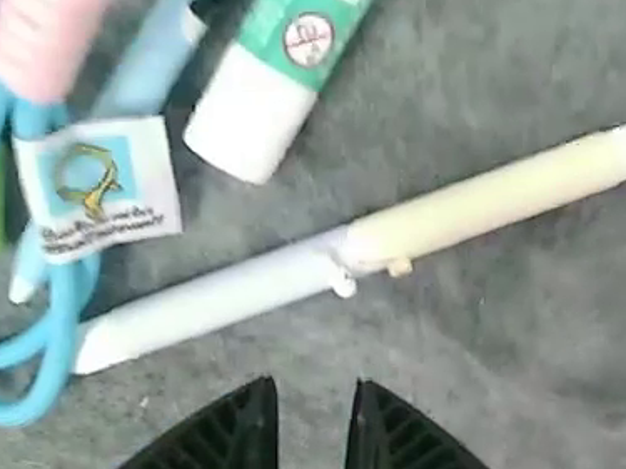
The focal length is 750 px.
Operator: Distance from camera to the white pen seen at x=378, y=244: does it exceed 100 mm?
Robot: Yes
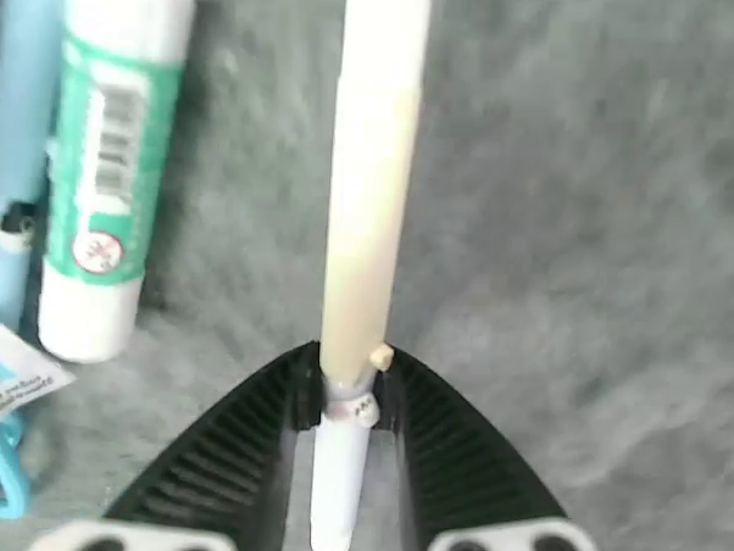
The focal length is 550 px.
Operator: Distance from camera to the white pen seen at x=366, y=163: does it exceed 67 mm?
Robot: Yes
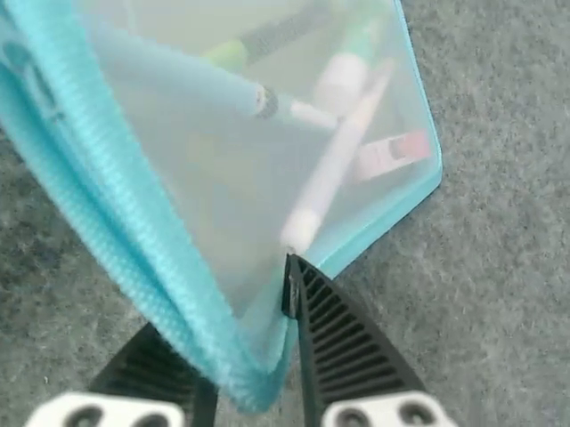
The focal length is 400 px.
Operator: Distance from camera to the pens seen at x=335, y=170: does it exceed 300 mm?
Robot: No
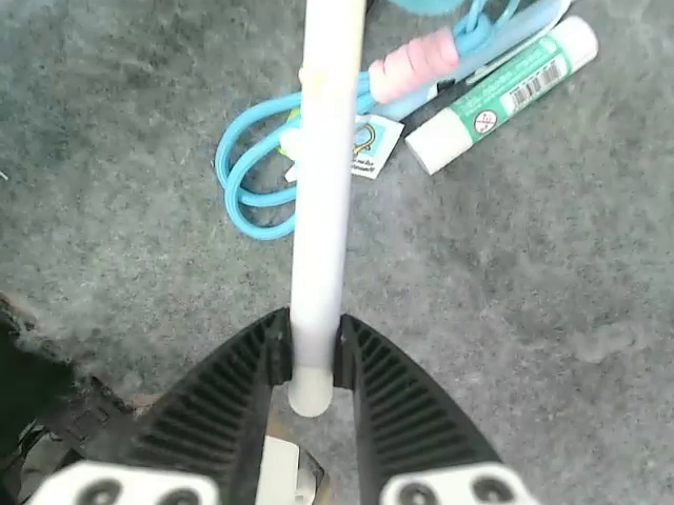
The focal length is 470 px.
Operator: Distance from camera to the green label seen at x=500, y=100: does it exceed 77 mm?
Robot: Yes
